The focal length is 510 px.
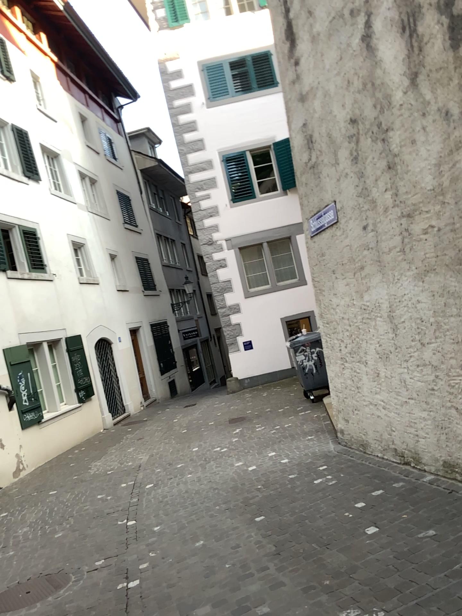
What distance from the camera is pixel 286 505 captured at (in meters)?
4.62

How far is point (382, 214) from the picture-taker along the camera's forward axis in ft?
13.9

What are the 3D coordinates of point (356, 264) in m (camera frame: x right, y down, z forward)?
(1.23, -0.36, 4.98)

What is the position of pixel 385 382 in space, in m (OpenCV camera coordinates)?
(1.44, 0.75, 4.73)

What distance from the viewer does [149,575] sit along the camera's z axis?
4.08m

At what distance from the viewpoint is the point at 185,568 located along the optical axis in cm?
400

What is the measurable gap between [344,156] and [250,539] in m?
3.46

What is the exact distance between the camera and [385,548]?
3201 mm

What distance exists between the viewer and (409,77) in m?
3.49

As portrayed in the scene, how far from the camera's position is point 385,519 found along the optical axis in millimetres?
3631

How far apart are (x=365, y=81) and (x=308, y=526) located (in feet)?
11.6

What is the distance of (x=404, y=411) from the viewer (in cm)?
447

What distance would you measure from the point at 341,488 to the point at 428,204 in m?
2.60

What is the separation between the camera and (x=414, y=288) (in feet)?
13.0

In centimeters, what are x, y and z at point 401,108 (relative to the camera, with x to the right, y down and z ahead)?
(122, -137, 363)
